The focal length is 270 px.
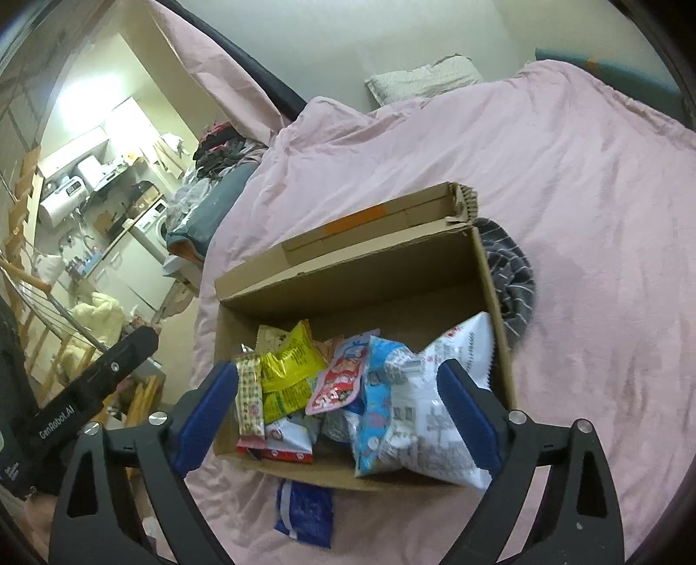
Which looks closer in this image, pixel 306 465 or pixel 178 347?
pixel 306 465

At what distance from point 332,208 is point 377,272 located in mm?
379

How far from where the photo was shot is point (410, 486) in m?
0.138

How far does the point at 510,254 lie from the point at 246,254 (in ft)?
1.604

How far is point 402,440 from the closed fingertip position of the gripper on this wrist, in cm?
6.9

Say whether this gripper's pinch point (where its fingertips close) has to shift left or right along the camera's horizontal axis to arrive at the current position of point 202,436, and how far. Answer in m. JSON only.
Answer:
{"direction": "left", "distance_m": 0.047}

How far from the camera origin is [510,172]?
38.4 centimetres

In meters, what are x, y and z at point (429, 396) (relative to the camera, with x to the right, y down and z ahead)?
(0.054, 0.063, 0.143)

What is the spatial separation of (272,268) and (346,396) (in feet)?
0.851

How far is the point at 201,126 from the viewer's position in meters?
1.256

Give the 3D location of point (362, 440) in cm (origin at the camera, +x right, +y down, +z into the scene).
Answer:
(1.9, 11.2, 17.6)

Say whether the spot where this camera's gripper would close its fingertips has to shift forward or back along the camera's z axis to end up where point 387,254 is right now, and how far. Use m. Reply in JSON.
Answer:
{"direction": "forward", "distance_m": 0.084}

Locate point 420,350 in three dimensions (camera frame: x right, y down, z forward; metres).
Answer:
(0.087, 0.064, 0.265)

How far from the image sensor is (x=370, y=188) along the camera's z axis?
1.951ft

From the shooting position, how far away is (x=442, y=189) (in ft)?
1.086

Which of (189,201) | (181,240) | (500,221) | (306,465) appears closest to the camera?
(306,465)

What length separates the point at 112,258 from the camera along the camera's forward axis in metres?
1.807

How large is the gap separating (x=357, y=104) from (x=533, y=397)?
1.579 meters

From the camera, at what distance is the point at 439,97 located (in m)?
0.717

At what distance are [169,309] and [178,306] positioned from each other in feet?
0.629

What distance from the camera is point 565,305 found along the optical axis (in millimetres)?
218

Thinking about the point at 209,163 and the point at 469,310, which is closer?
the point at 469,310

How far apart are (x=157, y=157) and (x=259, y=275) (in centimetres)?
299.4

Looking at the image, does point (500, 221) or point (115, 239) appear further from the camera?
point (115, 239)

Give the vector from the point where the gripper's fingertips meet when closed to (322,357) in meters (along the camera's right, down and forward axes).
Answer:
(-0.017, 0.037, 0.155)

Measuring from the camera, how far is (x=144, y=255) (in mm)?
2142

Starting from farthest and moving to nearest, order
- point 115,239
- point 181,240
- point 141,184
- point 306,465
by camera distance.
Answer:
point 141,184, point 115,239, point 181,240, point 306,465
